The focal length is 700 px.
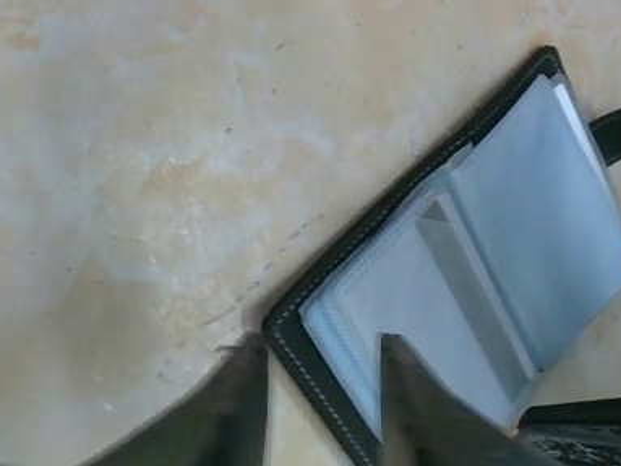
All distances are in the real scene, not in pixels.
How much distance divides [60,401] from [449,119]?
0.152 meters

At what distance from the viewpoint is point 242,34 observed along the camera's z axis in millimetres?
195

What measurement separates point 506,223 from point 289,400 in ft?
0.323

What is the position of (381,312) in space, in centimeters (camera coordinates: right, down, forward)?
(2.2, 2.5, 21.8)

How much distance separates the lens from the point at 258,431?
0.114 meters

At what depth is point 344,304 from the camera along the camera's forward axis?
20.9 centimetres

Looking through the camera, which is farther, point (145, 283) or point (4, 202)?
point (145, 283)

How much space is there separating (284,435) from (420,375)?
103 mm

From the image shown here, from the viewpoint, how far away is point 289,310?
0.201 meters

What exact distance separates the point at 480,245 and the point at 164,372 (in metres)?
0.115

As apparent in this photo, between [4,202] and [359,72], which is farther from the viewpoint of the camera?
[359,72]

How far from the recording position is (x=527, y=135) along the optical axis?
24.5 cm

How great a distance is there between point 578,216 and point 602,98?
0.185ft

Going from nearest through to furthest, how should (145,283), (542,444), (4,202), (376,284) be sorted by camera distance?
(4,202), (145,283), (376,284), (542,444)

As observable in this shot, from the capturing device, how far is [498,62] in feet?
0.826

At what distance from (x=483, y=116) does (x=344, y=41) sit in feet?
0.194

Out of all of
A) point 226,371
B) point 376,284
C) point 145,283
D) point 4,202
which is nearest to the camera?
point 226,371

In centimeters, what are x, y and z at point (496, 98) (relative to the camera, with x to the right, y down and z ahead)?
(6.5, -4.7, 24.6)

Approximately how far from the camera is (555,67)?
25.8cm

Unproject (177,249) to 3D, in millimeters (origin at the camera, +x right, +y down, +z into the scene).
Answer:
(-36, 4, 189)

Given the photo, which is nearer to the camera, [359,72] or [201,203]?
[201,203]

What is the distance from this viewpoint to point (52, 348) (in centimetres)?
17.2

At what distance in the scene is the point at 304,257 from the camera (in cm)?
21.1
